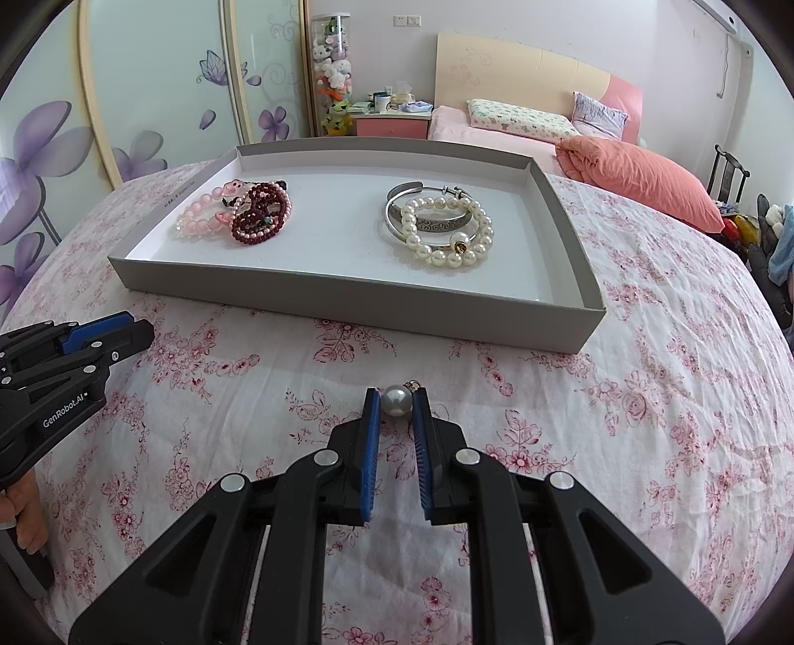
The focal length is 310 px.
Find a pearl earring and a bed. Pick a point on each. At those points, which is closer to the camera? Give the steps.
Pearl earring: pixel (396, 402), depth ≈ 11.9 cm
Bed: pixel (571, 144), depth ≈ 99.9 cm
Compare the depths: 11.9 < 99.9
Closer to the camera: pearl earring
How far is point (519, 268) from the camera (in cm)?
18.4
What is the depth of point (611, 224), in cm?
24.0
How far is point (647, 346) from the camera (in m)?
0.14
